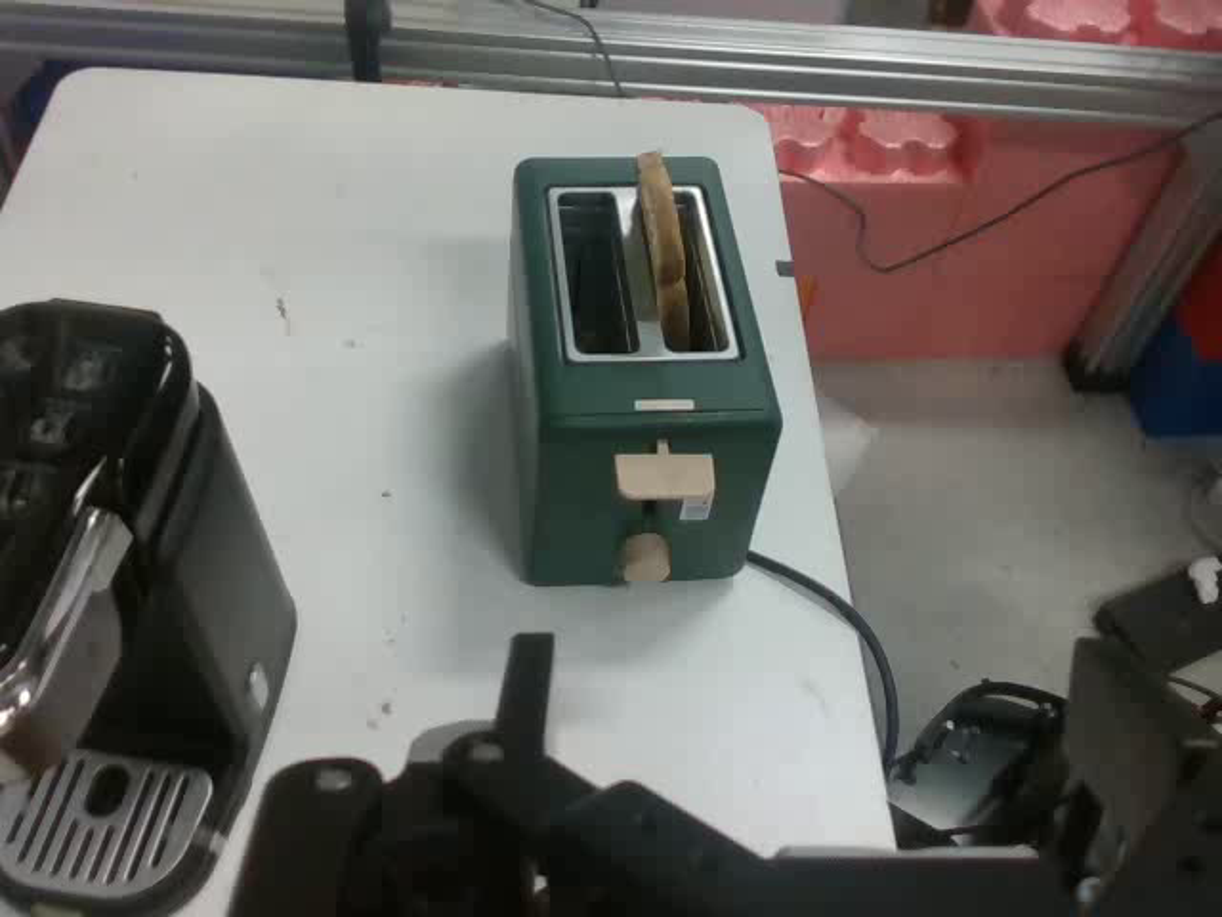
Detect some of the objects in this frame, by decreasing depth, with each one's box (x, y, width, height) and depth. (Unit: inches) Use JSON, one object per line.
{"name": "pink plastic crate", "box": [754, 105, 420, 254], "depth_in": 63.6}
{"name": "bread slice", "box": [638, 151, 53, 201], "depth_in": 24.3}
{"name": "green toaster", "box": [510, 159, 271, 426], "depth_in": 23.4}
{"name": "black coffee machine", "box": [0, 300, 296, 613], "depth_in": 19.2}

